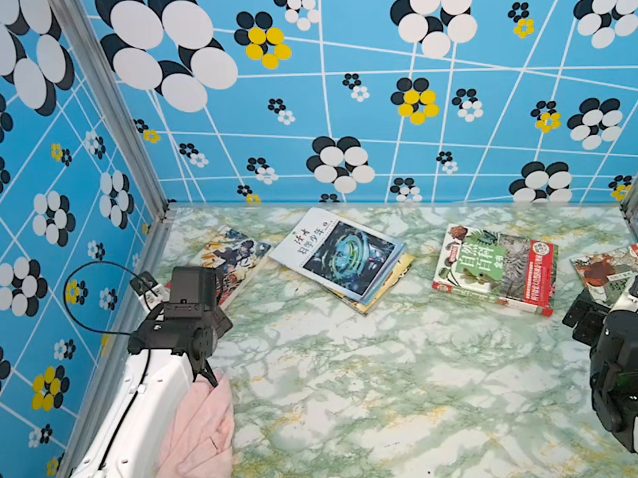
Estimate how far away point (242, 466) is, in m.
0.844
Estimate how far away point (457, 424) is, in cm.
88.4
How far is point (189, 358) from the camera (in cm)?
56.7
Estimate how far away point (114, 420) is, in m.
0.478
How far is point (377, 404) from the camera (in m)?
0.906
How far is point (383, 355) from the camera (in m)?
0.974
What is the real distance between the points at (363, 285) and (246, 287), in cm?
25.5
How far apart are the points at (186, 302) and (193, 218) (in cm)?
61.6
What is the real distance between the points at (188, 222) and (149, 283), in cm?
48.8
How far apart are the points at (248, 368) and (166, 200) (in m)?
0.544
